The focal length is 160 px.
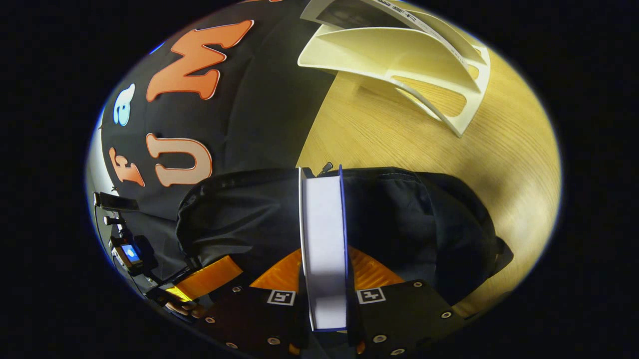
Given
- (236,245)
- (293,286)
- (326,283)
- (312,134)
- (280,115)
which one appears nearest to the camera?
(293,286)

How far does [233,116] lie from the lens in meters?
0.428

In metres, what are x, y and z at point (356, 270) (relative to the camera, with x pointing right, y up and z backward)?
(0.025, -0.068, -0.094)

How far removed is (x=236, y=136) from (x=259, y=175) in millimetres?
463

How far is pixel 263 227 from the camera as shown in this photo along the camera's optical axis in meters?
0.145

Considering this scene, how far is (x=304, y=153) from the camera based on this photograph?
64.6cm

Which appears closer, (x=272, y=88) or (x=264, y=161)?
(x=272, y=88)

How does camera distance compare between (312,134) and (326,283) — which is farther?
(312,134)

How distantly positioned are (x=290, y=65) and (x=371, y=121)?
13.67 inches

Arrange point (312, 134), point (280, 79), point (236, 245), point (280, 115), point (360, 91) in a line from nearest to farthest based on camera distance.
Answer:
point (236, 245), point (360, 91), point (280, 79), point (280, 115), point (312, 134)

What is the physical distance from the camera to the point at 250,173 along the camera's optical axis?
14.2 centimetres

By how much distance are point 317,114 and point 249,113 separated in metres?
0.253

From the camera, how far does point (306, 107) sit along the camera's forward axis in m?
0.524

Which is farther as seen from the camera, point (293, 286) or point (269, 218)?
point (269, 218)

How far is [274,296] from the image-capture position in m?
0.061

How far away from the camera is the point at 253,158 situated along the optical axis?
1.987 ft

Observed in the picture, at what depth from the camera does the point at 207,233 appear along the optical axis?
114 mm

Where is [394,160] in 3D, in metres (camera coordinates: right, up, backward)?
(0.121, 0.045, -0.245)

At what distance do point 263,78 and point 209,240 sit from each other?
502 millimetres

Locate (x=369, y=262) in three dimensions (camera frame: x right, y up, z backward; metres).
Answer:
(0.037, -0.067, -0.105)

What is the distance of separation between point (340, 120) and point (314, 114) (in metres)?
0.200

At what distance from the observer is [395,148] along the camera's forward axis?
24.3cm

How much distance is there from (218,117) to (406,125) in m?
0.527
